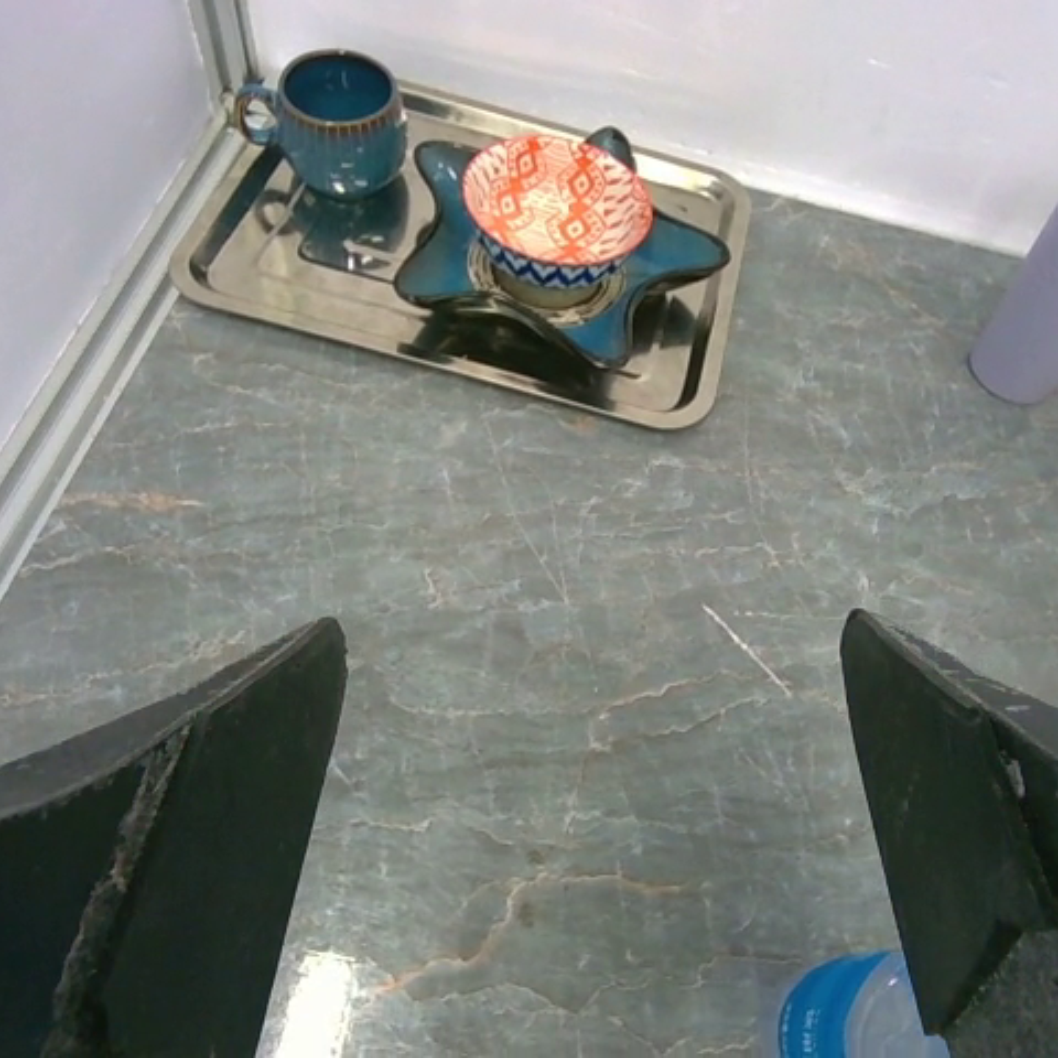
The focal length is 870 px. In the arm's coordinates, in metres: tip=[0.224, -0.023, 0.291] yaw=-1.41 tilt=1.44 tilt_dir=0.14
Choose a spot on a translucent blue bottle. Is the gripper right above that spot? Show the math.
Translucent blue bottle: pixel (851, 1008)
Where the gripper would land: (492, 900)
Offset right in the picture ≈ 0.119 m
Offset up in the picture ≈ -0.048 m
Picture right, in the arm's axes = (cos(yaw), sin(yaw)) = (cos(-1.41), sin(-1.41)) = (0.160, -0.987)
Picture up, in the arm's axes = (-sin(yaw), cos(yaw)) = (0.987, 0.160)
Move = offset right * picture right + offset up * picture up = 0.119 * (0.160, -0.987) + (-0.048) * (0.987, 0.160) = (-0.028, -0.125) m
Target = tip + move = (0.224, -0.023) + (-0.028, -0.125) = (0.196, -0.148) m
Length of the move = sqrt((-0.028)^2 + (-0.125)^2) = 0.128 m
Lined up (within 0.02 m)? 0.128 >= 0.02, so no
